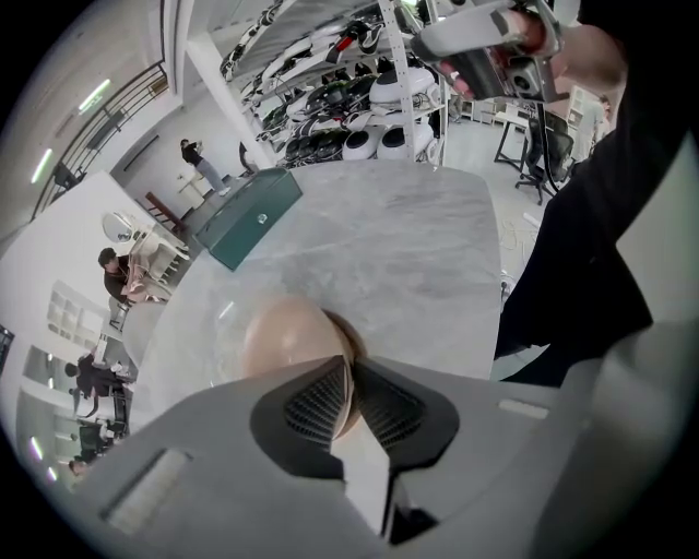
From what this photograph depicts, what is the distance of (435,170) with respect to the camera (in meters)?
0.313

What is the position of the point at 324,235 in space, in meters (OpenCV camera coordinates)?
(-0.042, -0.071, 0.284)

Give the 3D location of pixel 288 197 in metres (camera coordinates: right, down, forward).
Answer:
(-0.141, -0.186, 0.357)

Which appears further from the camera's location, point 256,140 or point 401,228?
point 256,140

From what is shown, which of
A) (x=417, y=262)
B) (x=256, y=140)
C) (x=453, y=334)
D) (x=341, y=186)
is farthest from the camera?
(x=256, y=140)

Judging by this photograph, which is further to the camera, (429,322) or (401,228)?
(401,228)

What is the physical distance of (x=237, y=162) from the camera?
3666 mm

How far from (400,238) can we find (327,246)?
11.7 cm

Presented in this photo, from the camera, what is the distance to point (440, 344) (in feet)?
0.507

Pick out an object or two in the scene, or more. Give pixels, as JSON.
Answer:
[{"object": "beige bowl", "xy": [286, 341]}, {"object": "darker brown bowl", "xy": [341, 336]}]

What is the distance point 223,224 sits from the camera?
11.52 inches

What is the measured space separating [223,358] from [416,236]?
0.359 meters

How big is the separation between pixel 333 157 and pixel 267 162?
136.5 cm

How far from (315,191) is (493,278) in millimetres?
402

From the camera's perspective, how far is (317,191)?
378 mm

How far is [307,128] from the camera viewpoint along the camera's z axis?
100.8cm

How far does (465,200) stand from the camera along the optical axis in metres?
0.247

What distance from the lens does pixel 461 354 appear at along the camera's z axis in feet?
0.469
